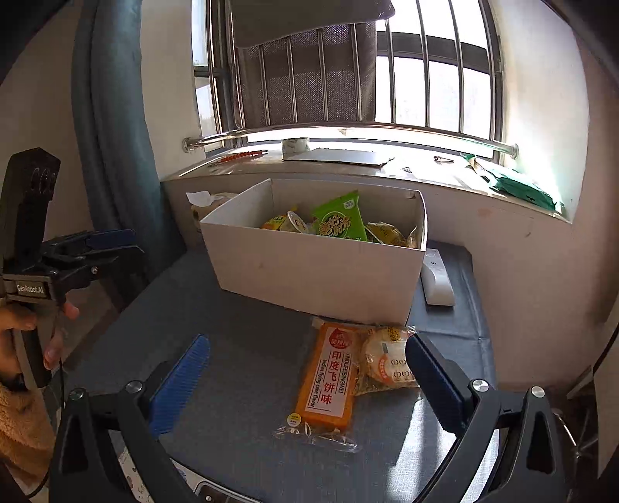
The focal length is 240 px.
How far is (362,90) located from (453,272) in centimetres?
72.0

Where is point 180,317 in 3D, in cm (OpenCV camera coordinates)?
(-18.7, 7.5, 32.0)

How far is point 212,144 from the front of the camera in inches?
37.08

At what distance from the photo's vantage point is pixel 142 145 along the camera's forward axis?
501mm

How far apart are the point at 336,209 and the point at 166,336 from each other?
302 millimetres

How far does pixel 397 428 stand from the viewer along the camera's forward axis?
179 millimetres

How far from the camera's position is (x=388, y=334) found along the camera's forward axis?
249 millimetres

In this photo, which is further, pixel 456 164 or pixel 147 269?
pixel 147 269

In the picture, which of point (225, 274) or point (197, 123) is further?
point (197, 123)

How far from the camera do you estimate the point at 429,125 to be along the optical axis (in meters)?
0.647

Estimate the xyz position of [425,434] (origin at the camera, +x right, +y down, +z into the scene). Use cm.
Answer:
(11.7, 16.2, 16.7)

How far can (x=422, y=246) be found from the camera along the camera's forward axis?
215 mm

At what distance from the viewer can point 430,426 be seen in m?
0.173

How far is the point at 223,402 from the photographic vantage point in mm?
215

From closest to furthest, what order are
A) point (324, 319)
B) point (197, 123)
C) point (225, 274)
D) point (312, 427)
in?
point (312, 427), point (324, 319), point (225, 274), point (197, 123)

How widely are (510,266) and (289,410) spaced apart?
550 millimetres

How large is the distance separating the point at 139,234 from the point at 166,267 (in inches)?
5.83
